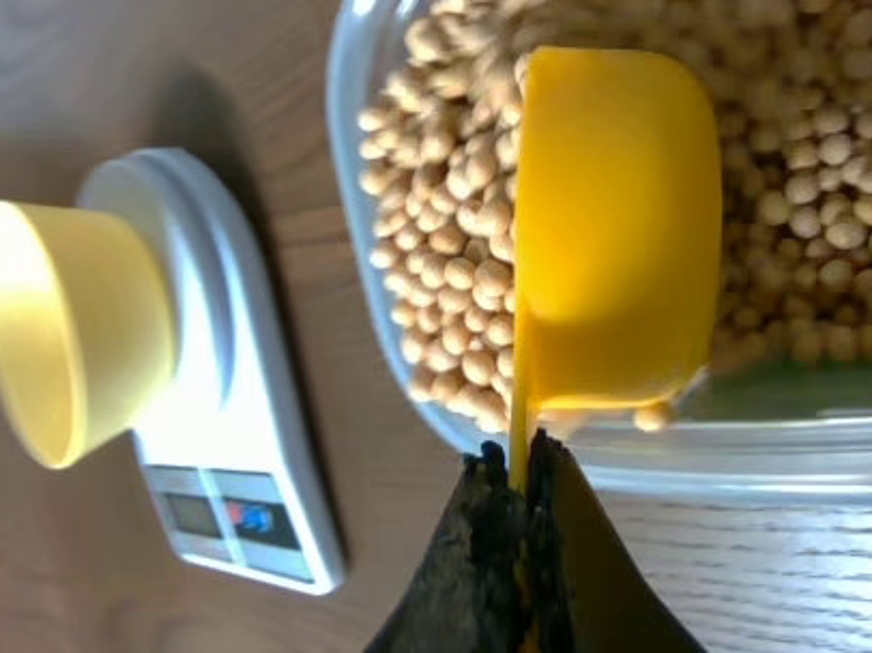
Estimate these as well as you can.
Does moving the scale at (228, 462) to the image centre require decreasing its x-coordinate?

No.

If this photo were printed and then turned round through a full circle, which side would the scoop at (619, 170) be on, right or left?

Right.

